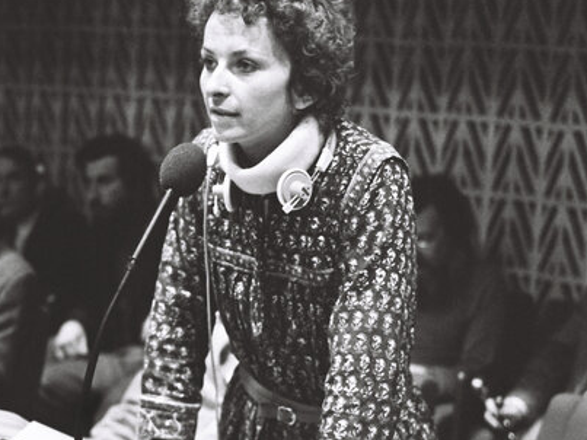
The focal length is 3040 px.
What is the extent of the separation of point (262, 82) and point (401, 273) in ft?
1.16

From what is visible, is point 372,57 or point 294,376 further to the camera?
point 372,57

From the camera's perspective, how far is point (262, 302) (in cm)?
473

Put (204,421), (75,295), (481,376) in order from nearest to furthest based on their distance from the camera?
1. (204,421)
2. (481,376)
3. (75,295)

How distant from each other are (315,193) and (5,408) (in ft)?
10.1

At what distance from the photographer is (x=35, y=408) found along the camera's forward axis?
8321mm

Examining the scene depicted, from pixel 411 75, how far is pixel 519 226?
75cm

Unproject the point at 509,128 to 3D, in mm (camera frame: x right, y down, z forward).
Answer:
(710, -300, 10027)

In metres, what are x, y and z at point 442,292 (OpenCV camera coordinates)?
(0.46, 0.22, 9.43)

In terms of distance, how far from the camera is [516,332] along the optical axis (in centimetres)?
960

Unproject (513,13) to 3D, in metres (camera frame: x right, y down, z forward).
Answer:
(0.71, -0.67, 9.89)

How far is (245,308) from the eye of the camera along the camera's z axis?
4.77 meters

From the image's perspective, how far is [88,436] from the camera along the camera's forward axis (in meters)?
8.41

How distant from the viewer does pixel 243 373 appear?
16.5ft

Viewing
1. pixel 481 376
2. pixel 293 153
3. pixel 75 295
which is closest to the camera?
pixel 293 153

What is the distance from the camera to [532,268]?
9974 millimetres

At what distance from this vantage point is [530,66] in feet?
32.3

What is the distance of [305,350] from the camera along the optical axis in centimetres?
475

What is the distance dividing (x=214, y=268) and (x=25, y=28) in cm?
816

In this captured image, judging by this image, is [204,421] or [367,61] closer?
[204,421]

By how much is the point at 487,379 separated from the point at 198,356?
164 inches

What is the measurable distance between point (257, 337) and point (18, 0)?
8.28 meters

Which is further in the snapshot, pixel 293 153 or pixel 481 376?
pixel 481 376
